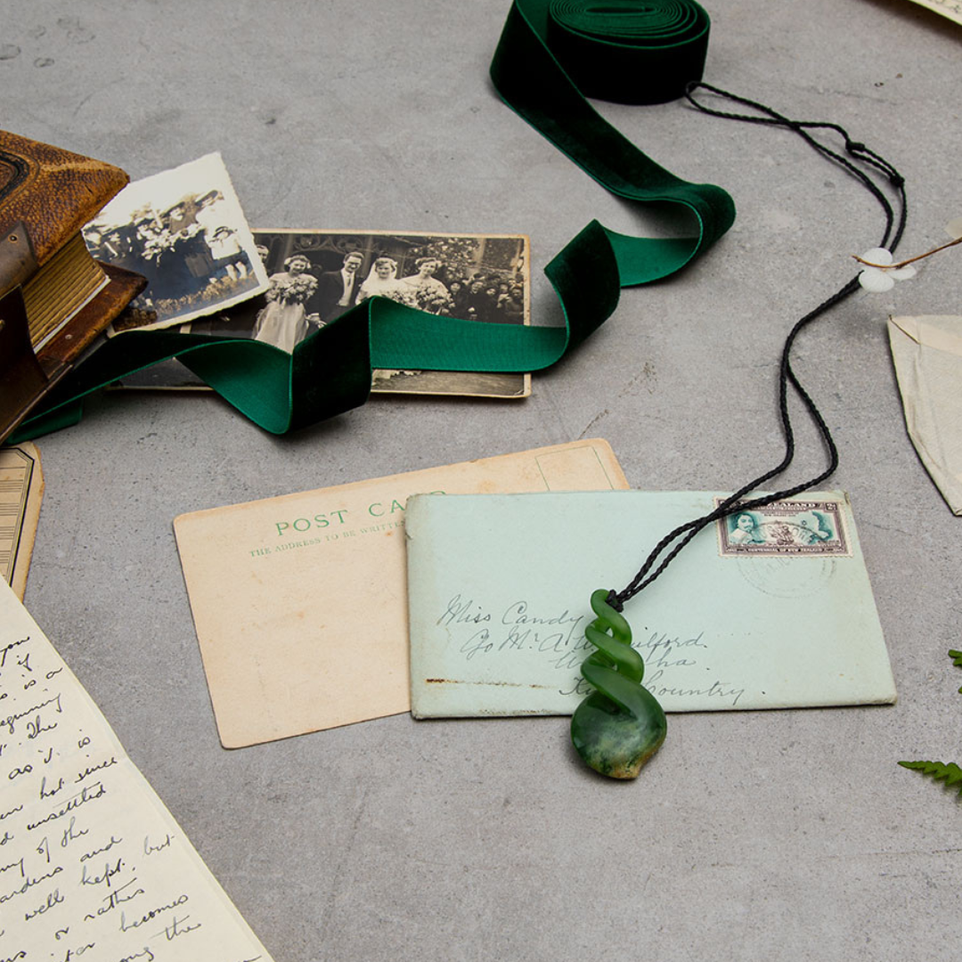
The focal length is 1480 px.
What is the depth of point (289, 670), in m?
0.419
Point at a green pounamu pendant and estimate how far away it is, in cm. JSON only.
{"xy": [615, 699], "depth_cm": 39.9}
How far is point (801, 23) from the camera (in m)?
0.619
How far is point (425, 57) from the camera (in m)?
0.603
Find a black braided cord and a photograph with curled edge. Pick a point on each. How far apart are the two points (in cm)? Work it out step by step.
Black braided cord: at (796, 328), depth ≈ 49.3 cm
Photograph with curled edge: at (363, 276), depth ≈ 50.8 cm
Difference in the image plane ≈ 14.6 cm
Depth difference = 50.8 - 49.3 = 1.5 cm
Total distance = √(difference in the image plane² + depth difference²) = √(14.6² + 1.5²) = 14.7 cm
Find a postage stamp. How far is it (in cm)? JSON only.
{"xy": [786, 530], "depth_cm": 44.2}
